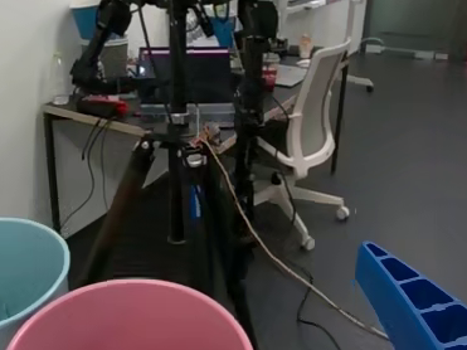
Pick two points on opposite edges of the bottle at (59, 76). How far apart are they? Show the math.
Actual span ≈ 21.0 cm
Edge pixels: (59, 53), (59, 105)
Span in pixels = 105 - 53 = 52 px
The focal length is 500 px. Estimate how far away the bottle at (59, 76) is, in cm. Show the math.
Depth = focal length × actual span / span in pixels = 500 × 21.0 / 52 = 201.9 cm
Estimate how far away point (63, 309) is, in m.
0.374
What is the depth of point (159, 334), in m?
0.401
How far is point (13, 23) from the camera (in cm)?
179.6
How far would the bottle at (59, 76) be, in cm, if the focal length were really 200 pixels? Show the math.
Depth = focal length × actual span / span in pixels = 200 × 21.0 / 52 = 80.8 cm
